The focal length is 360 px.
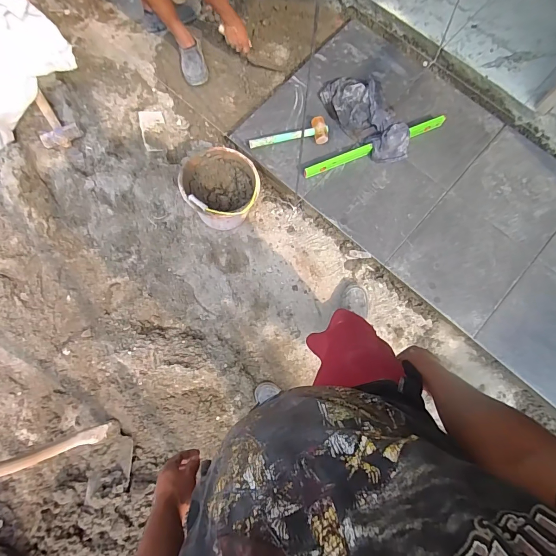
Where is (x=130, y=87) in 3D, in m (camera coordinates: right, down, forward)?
(-0.671, -0.865, 1.634)

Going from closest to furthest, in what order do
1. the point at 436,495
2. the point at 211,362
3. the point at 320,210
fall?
1. the point at 436,495
2. the point at 211,362
3. the point at 320,210

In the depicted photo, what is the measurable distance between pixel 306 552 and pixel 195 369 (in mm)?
1082

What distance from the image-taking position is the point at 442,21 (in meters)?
1.664

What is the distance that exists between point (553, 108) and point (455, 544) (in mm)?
1876

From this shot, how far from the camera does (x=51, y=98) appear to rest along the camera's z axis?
1.383 m

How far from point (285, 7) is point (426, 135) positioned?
3.042ft

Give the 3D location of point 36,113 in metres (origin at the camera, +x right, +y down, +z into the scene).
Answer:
(-0.938, -0.639, 1.398)

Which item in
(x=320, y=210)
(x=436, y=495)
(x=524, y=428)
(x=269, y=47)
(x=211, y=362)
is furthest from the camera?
(x=269, y=47)

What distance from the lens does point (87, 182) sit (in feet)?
4.543

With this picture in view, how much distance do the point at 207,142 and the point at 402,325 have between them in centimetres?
112.8

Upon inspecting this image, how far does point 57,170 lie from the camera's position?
141.4cm

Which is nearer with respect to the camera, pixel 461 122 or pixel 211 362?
pixel 211 362

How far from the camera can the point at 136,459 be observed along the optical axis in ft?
4.349

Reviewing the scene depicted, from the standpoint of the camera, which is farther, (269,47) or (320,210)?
(269,47)

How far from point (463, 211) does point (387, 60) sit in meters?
0.790

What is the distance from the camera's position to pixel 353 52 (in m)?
1.640

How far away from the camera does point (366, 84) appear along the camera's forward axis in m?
1.503

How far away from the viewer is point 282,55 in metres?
1.664

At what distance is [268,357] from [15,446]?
0.996 metres

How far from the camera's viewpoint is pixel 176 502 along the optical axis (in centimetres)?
54.4

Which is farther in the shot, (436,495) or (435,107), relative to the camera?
(435,107)

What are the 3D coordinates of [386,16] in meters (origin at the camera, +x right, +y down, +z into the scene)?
(0.512, -1.229, 1.693)
